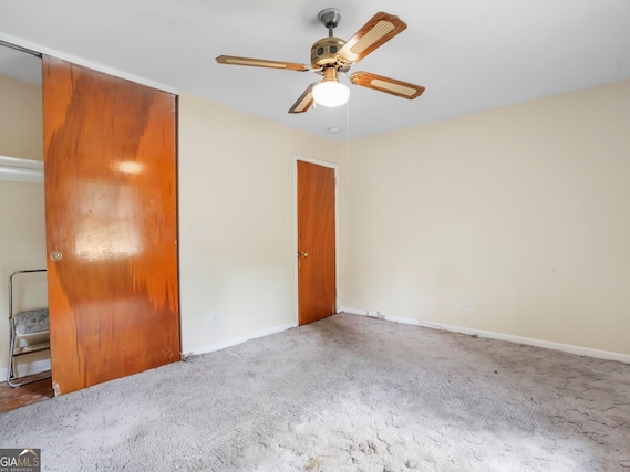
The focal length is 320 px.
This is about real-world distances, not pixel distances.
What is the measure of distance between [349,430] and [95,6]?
2987mm

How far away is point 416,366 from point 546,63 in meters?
2.77

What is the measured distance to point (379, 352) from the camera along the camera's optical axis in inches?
127

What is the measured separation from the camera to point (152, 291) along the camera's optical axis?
2921mm

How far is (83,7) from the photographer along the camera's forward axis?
6.43 ft

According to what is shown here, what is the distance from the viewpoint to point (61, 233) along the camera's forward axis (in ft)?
8.12

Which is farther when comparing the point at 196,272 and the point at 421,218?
the point at 421,218

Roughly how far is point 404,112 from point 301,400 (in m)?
3.10

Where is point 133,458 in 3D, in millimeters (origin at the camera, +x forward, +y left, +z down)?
(1746, 976, 1200)

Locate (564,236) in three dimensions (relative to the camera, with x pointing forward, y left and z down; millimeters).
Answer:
(3078, -2471, 0)

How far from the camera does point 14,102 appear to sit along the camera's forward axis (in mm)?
2763

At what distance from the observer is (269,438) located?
188cm

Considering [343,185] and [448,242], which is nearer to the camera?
[448,242]

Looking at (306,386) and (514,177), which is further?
(514,177)

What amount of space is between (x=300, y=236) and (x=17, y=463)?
3114mm

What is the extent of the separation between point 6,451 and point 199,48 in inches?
110

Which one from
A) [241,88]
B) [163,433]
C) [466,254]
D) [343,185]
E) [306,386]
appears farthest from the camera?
[343,185]

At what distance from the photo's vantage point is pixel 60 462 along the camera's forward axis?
5.66 ft

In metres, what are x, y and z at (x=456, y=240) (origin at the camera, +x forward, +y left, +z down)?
(3.76, -1.70, 0.05)

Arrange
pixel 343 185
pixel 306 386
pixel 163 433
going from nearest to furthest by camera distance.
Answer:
pixel 163 433
pixel 306 386
pixel 343 185

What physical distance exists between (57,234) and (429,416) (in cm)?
297

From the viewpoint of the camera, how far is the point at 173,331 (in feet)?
9.97

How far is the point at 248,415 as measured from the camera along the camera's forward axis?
6.98 feet
